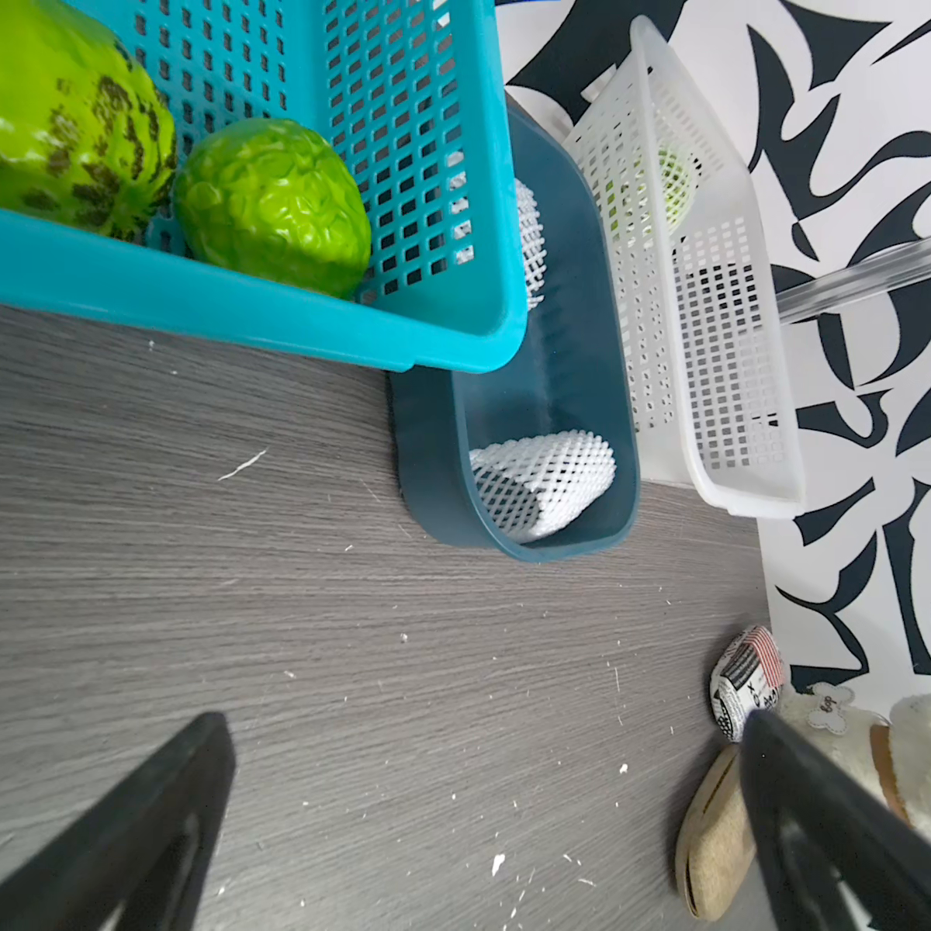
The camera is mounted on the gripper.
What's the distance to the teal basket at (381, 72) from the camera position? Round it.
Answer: ~10 inches
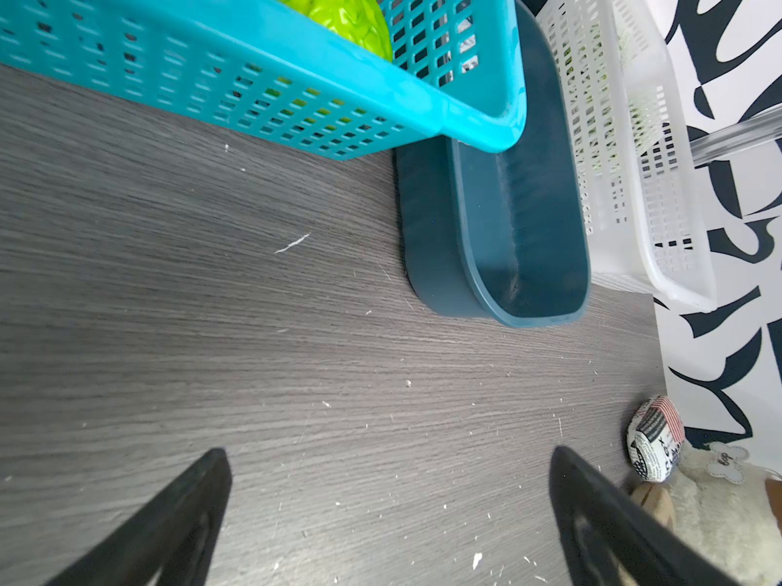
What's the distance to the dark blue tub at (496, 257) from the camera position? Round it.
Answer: ~12 inches
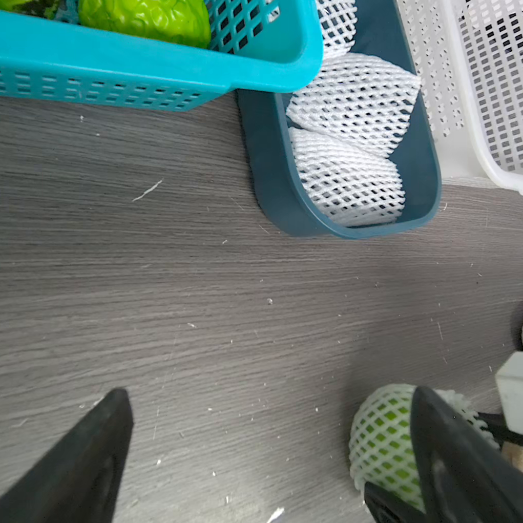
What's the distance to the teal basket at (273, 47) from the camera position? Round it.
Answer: ~8 inches
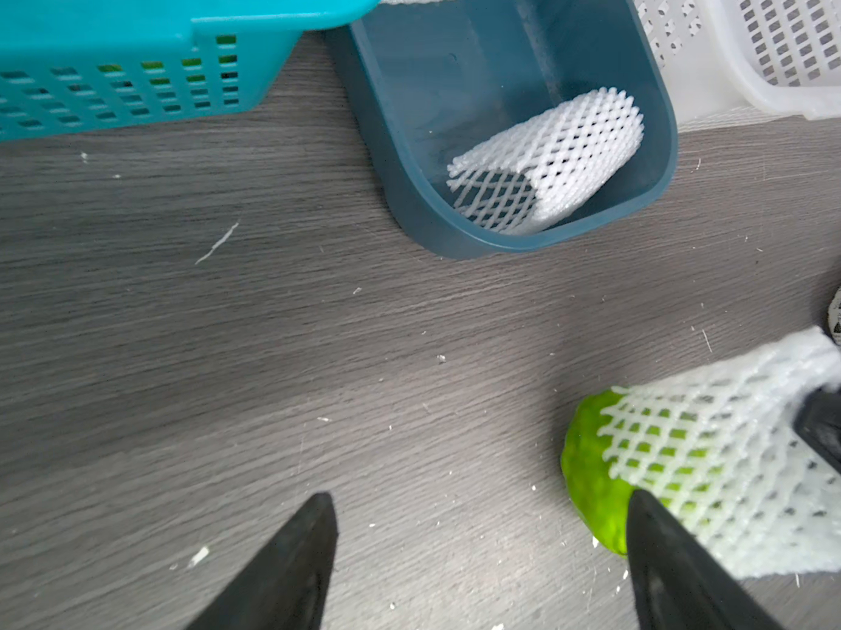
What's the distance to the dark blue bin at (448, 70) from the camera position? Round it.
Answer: ~9 inches
